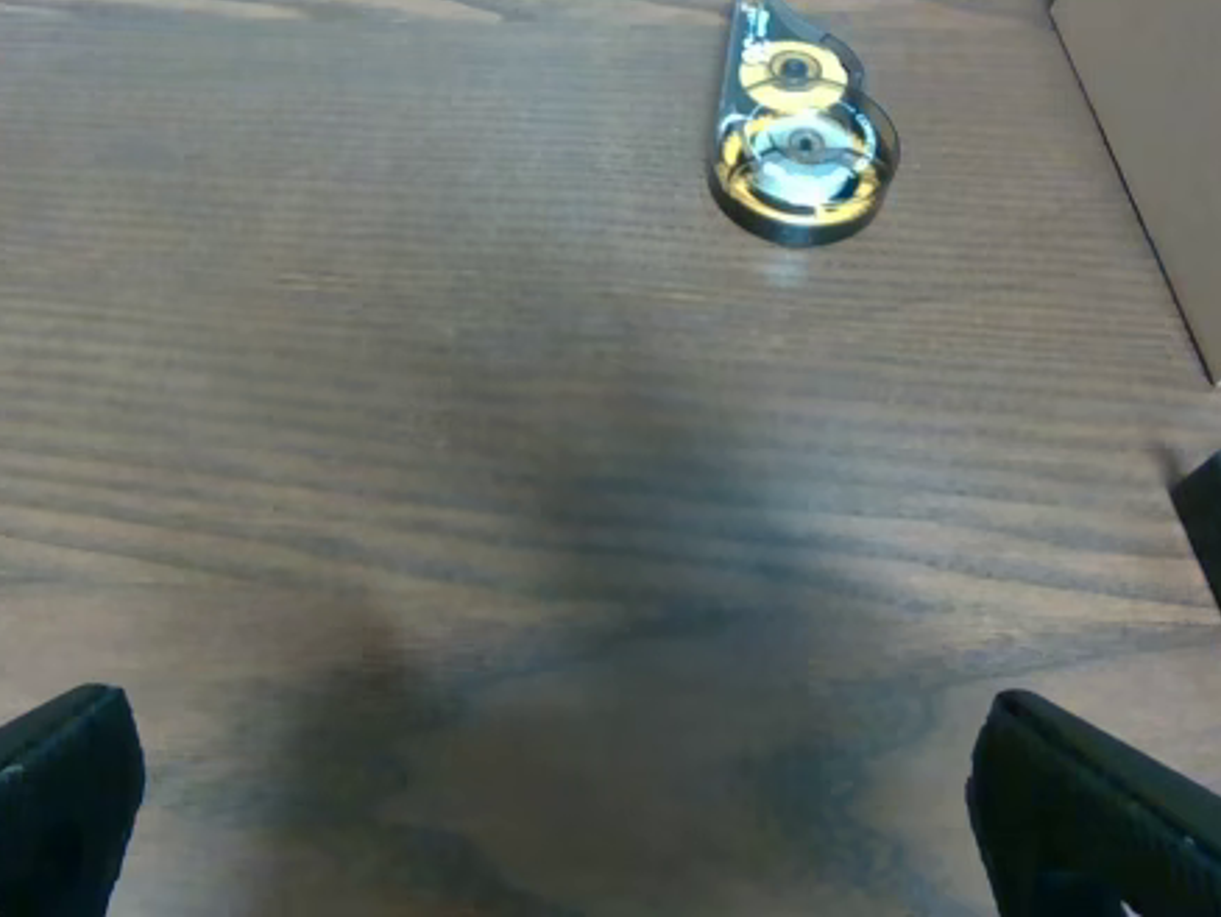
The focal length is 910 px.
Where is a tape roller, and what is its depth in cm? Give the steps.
Position in the image: (804, 160)
Opposite edges: (719, 97), (889, 126)
Size in pixels = √((889 - 719)² + (126 - 97)²) = 172 px
Physical size ≈ 4.5 cm
Depth = focal length · physical size / size in pixels = 910 · 4.5 / 172 = 23.8 cm
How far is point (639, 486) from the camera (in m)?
0.198
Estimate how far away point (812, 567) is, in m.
0.189
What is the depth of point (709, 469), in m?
0.200
